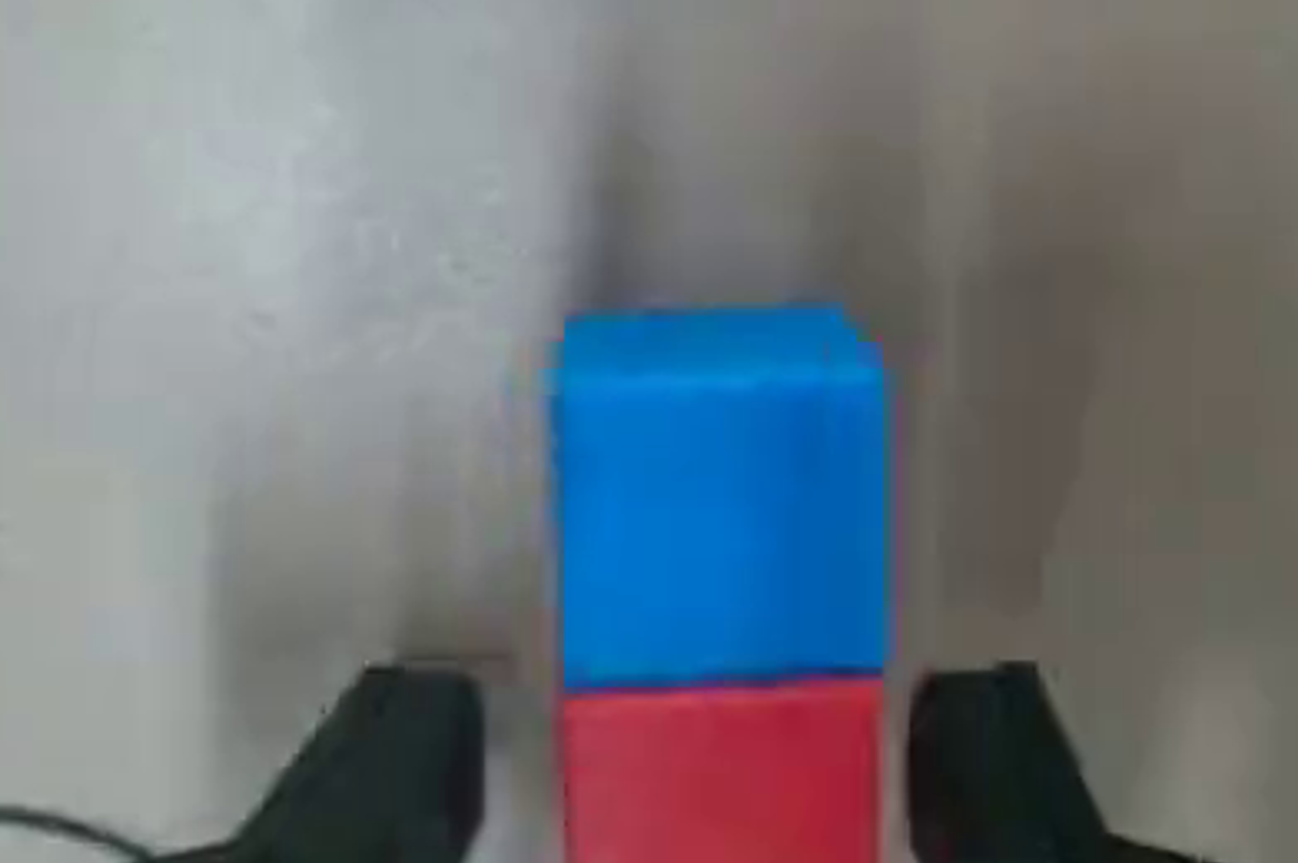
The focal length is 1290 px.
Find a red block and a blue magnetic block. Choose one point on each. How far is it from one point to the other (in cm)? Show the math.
Red block: at (722, 804), depth ≈ 13.6 cm
Blue magnetic block: at (722, 436), depth ≈ 13.4 cm
Difference across the image ≈ 3.9 cm
Depth difference = 13.6 - 13.4 = 0.2 cm
Straight-line distance = √(difference across the image² + depth difference²) = √(3.9² + 0.2²) = 3.9 cm
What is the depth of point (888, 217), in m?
0.165
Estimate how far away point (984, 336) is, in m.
0.169
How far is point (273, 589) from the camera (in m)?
0.163
